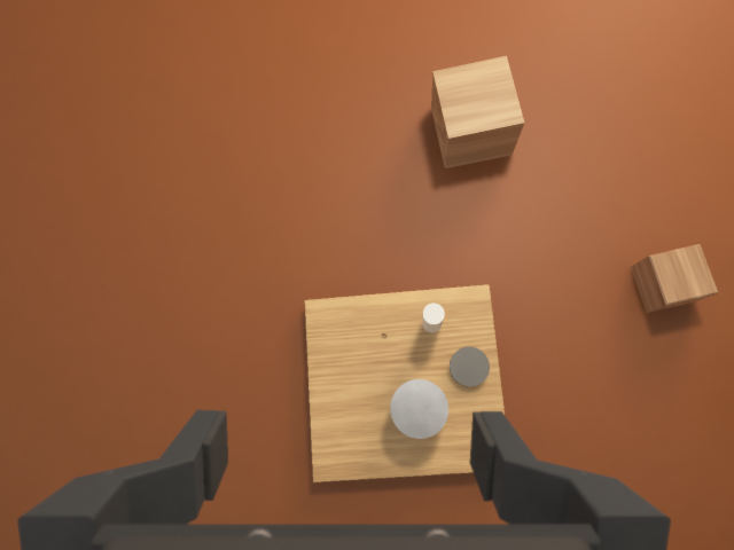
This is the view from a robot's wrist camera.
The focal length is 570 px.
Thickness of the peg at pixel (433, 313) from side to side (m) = 0.013 m
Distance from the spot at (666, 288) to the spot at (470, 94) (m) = 0.184 m
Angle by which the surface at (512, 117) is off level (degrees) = 0°
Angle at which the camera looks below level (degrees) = 77°
